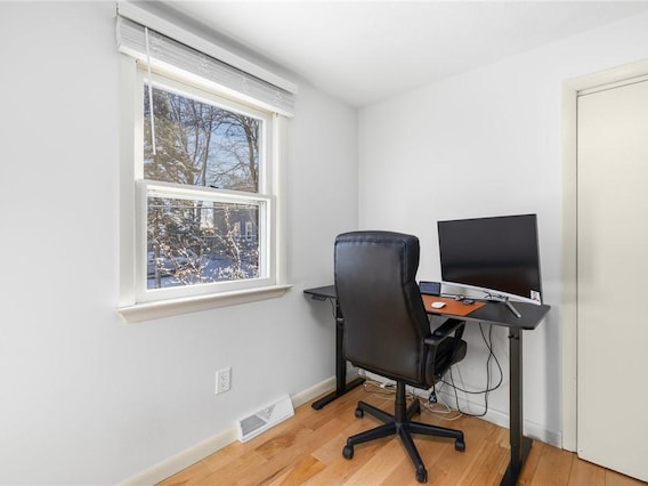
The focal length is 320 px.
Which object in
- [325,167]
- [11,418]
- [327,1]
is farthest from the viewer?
[325,167]

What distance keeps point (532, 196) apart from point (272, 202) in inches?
65.6

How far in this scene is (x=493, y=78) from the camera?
2.06 meters

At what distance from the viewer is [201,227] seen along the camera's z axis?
1.89 meters

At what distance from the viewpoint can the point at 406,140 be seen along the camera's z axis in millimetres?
2529

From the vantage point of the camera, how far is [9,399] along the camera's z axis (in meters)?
1.28

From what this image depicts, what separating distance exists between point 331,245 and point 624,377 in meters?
1.96

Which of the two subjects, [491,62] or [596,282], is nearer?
[596,282]

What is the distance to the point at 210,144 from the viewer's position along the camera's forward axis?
192cm

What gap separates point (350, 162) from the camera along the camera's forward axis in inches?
110

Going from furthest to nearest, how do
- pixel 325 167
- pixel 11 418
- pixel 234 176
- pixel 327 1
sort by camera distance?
1. pixel 325 167
2. pixel 234 176
3. pixel 327 1
4. pixel 11 418

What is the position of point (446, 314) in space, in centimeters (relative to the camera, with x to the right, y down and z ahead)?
(66, 38, 167)

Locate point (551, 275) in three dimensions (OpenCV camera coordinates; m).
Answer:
(1.36, 0.19, 1.82)

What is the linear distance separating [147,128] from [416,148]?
1.82m

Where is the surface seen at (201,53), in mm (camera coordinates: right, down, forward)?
(-654, -1020, 1745)

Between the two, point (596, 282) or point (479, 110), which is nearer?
point (596, 282)

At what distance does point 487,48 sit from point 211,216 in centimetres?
197

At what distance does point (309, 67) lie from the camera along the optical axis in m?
2.19

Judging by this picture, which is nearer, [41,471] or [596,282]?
[41,471]

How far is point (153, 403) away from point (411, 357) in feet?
4.32

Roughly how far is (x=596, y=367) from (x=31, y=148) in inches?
113

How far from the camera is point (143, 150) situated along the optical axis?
1.64 m

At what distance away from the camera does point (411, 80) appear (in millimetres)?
2335
